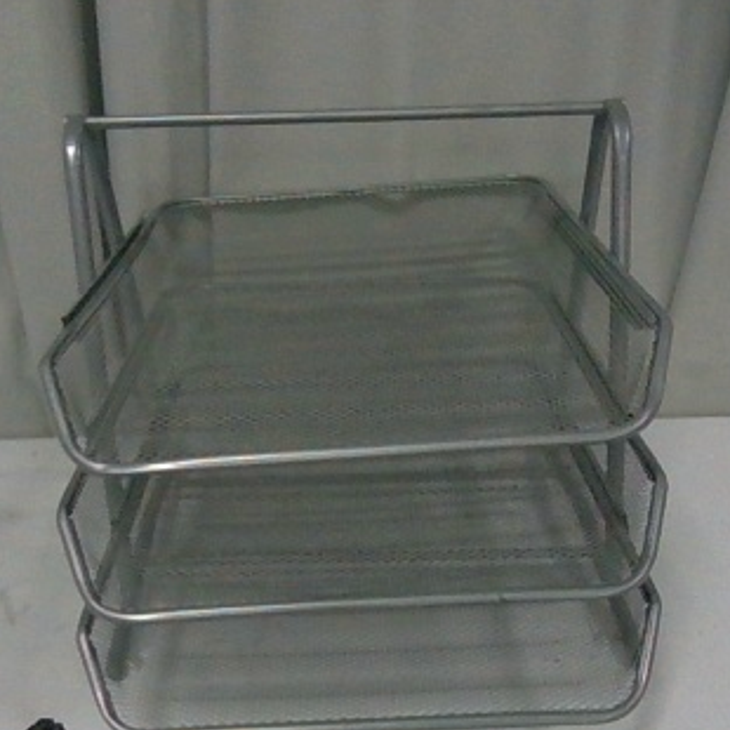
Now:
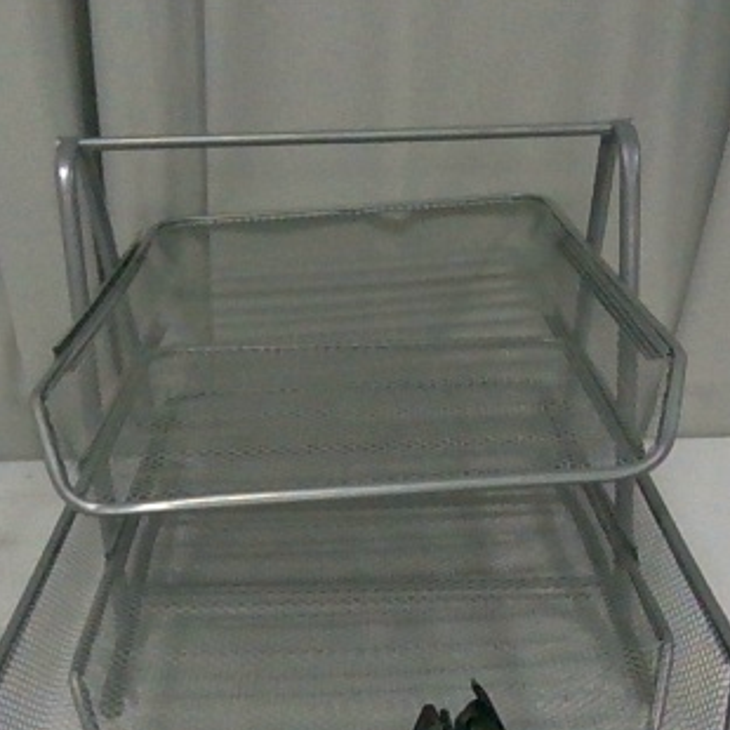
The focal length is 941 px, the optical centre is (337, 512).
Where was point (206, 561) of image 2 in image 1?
[208, 533]
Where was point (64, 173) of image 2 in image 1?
[71, 150]
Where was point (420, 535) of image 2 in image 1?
[417, 509]
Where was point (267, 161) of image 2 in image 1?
[268, 142]
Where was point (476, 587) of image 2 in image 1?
[472, 558]
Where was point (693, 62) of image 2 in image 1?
[686, 45]
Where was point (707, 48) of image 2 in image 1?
[699, 31]
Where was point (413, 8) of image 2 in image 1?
out of view
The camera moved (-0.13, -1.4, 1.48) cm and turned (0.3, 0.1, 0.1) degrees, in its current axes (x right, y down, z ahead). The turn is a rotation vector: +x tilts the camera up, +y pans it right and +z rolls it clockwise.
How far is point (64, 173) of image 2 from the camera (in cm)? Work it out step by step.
Match in image 1: (71, 150)
Lens distortion: small
Corrected for the turn = (71, 150) rotated by (-0.3, -0.1, -0.1) degrees = (69, 156)
Disparity in y = 156 - 173 = -17 px
Pixels from centre = 156 - 512 = -356 px
Depth = (focal length * move down - pixels from centre * move ahead) / disparity = (941 * (-1.4) - (-356) * 1.48) / (-17) = (-1317.4 - (-526.88)) / (-17) = -790.52 / (-17) = 46.5 cm
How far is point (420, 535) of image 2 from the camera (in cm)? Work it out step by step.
Match in image 1: (417, 509)
Lens distortion: small
Corrected for the turn = (417, 509) rotated by (-0.3, -0.1, -0.1) degrees = (415, 514)
Disparity in y = 514 - 535 = -21 px
Pixels from centre = 514 - 512 = 2 px
Depth = (focal length * move down - pixels from centre * move ahead) / disparity = (941 * (-1.4) - 2 * 1.48) / (-21) = (-1317.4 - 2.96) / (-21) = -1320.36 / (-21) = 62.9 cm
